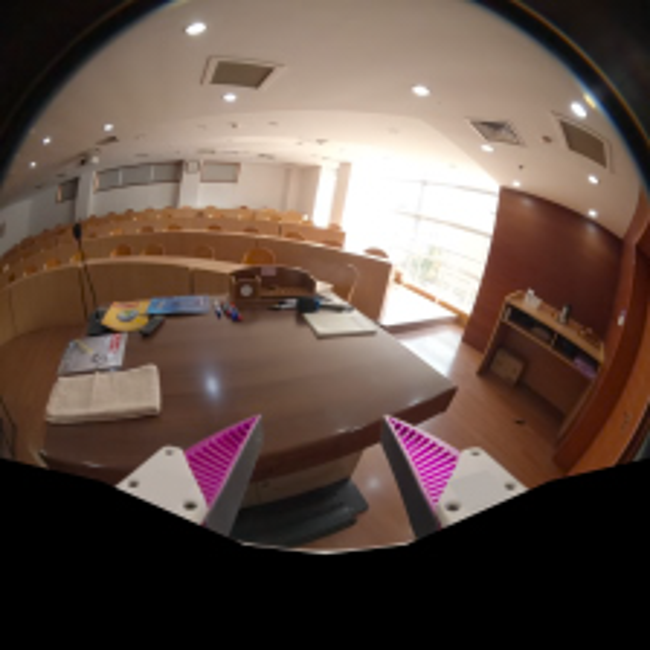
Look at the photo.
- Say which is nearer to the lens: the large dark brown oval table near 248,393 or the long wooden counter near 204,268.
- the large dark brown oval table
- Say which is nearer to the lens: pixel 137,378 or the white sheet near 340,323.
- pixel 137,378
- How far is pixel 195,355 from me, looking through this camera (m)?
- 0.683 m
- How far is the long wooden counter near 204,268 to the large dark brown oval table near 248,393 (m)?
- 1.879 m
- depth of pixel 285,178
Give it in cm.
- 712.1 cm
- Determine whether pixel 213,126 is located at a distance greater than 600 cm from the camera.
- no
